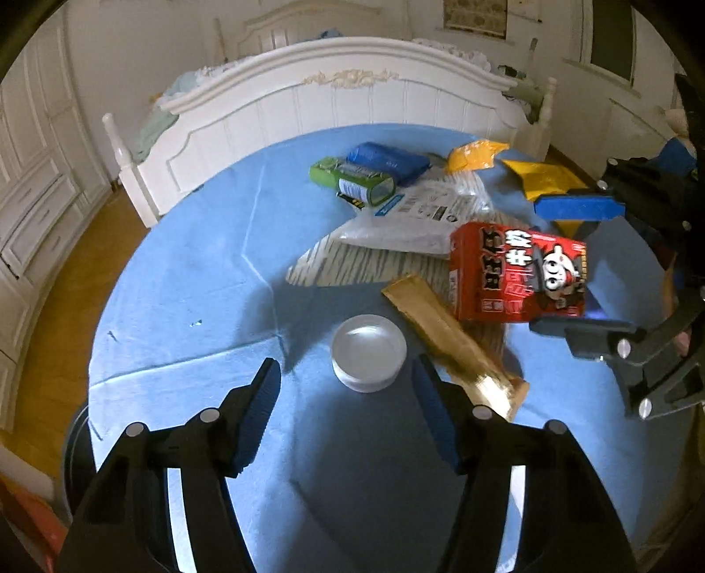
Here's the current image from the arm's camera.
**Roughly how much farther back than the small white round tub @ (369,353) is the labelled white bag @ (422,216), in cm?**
5.0 cm

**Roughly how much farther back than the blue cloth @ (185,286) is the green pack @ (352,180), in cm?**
4.2 cm

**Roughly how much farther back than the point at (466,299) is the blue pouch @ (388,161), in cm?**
9.2 cm

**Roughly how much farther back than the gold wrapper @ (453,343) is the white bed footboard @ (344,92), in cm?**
62.0 cm

